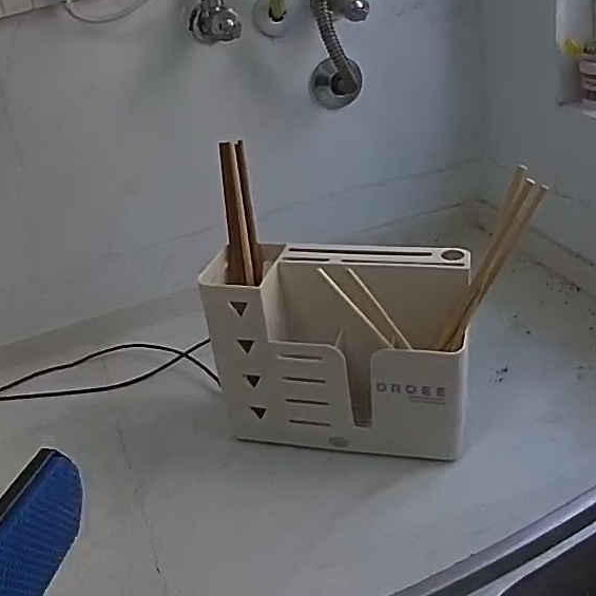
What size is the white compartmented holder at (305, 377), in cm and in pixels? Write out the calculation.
Real size ≈ 21.1 cm
Opposite edges: (213, 348), (467, 354)
Apparent size = √((467 - 213)² + (354 - 348)²) = 254 px
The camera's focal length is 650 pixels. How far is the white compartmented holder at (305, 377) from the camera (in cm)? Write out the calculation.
Depth = focal length × real size / apparent size = 650 × 21.1 / 254 = 54.0 cm
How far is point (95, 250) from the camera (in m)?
0.73
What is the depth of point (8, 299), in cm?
70.1
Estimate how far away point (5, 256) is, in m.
0.68
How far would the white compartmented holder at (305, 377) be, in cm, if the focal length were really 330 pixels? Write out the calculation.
Depth = focal length × real size / apparent size = 330 × 21.1 / 254 = 27.4 cm
